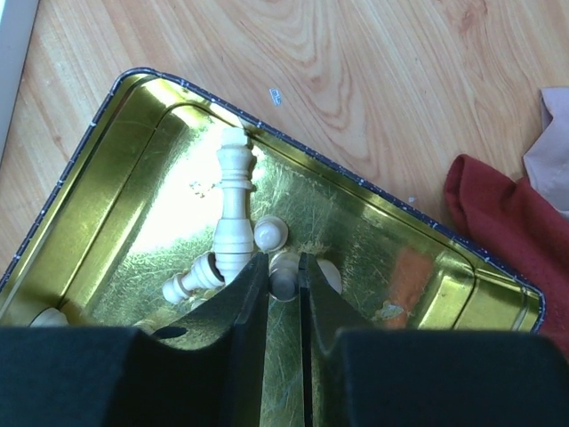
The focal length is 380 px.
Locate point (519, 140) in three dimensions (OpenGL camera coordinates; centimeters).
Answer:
(11.7, 3.6, -18.3)

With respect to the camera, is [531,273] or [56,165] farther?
[56,165]

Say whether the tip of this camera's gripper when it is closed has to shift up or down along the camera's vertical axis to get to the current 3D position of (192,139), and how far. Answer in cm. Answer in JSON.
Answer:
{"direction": "up", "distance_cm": 5.4}

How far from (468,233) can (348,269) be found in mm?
56

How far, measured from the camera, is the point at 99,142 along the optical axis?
0.141 metres

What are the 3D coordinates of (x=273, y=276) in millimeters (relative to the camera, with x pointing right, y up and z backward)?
(-4, -22, -137)

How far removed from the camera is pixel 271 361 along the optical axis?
182mm

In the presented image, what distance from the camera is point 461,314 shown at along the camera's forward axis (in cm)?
17.9

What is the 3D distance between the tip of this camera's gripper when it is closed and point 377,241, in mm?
54

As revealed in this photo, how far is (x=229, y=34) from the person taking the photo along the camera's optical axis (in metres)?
0.187

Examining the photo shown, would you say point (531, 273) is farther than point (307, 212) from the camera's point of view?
No

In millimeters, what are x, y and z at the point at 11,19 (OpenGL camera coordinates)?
(-122, 87, -174)

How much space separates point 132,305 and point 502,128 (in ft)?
0.655

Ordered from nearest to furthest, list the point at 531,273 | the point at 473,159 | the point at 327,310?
the point at 327,310
the point at 531,273
the point at 473,159

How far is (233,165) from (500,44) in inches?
5.72

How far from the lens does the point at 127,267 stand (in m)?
0.184

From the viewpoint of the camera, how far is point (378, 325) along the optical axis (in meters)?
0.181

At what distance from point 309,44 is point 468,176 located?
9.8 centimetres

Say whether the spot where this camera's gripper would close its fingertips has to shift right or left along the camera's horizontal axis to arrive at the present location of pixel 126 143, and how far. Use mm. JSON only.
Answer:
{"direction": "left", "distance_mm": 66}

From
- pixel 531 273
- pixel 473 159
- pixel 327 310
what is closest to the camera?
pixel 327 310

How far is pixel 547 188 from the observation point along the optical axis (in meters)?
0.175

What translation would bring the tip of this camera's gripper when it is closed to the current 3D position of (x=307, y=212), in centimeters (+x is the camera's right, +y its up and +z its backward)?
(1.1, 1.9, -3.2)

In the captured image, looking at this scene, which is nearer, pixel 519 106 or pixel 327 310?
pixel 327 310

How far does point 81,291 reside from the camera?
0.183 metres

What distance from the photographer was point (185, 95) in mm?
168

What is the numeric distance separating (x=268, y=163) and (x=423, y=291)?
0.096 m

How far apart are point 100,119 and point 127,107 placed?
16 mm
